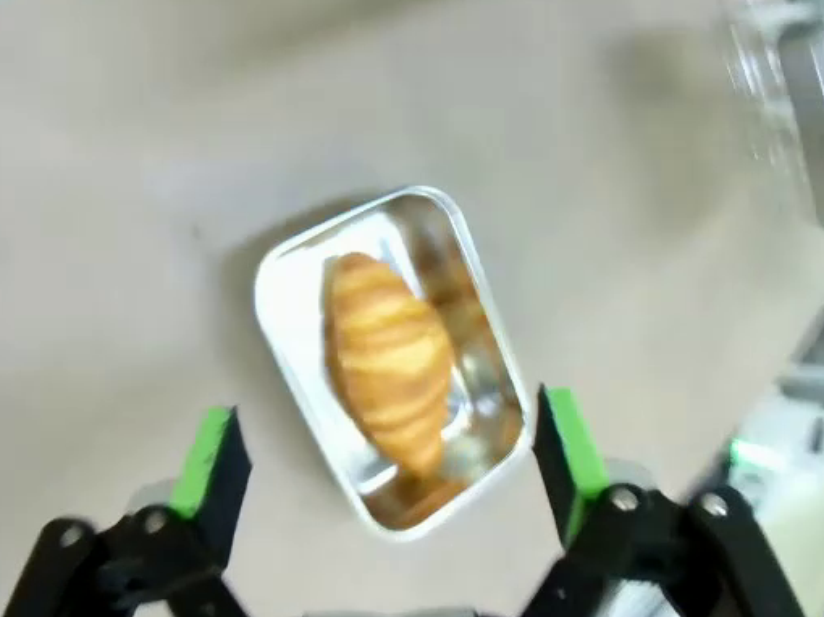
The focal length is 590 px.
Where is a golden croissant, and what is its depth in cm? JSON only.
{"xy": [393, 357], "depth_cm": 33.2}
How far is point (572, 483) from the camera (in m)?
0.109
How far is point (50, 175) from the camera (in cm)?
28.6
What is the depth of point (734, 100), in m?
0.598
